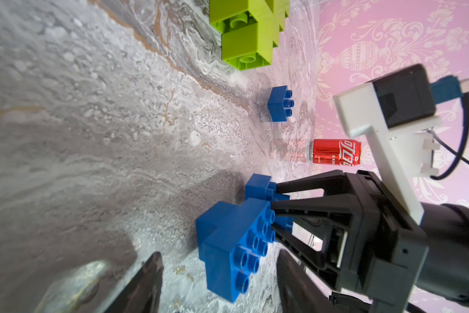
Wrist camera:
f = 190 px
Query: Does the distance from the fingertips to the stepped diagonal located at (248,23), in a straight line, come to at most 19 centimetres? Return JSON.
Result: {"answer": true}
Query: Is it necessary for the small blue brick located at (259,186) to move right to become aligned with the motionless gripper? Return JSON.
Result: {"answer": false}
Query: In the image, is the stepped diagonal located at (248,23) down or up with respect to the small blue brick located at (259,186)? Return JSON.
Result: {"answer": "up"}
